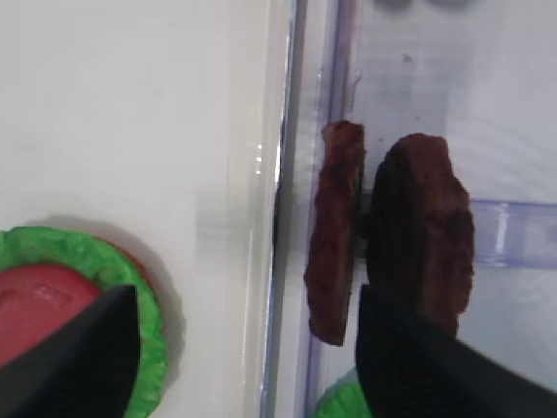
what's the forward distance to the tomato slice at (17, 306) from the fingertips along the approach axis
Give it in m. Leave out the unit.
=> 0.091
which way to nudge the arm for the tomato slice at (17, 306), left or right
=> left
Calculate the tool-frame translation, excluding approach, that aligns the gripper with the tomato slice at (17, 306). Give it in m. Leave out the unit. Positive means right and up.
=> -0.108, -0.054
